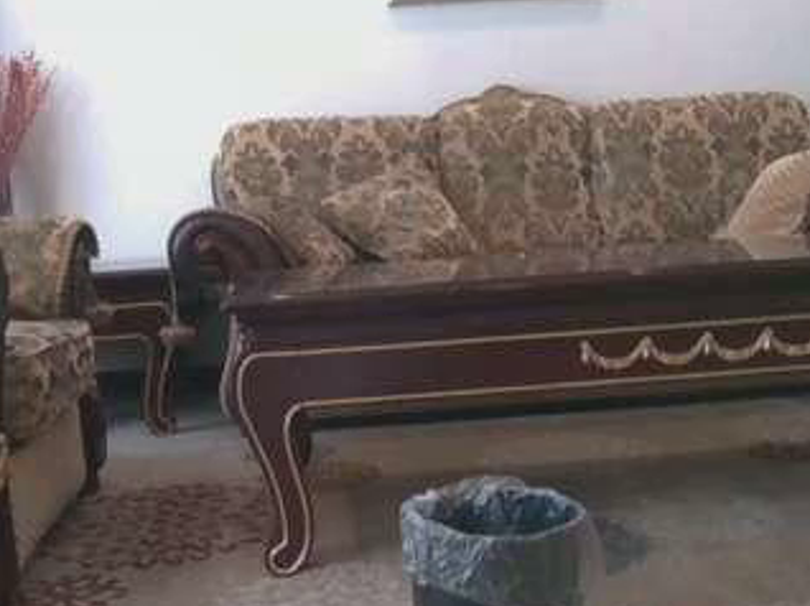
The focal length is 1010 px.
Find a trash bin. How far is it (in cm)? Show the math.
Pixel: (500, 551)
Opposite edges: (413, 600), (582, 600)
Size in the image = 582 - 413 = 169 px
Physical size ≈ 20.2 cm
Depth = focal length × physical size / size in the image = 1010 × 20.2 / 169 = 120.7 cm
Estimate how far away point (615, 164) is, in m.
3.427
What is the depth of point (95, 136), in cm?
366.4
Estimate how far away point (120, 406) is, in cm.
346.3
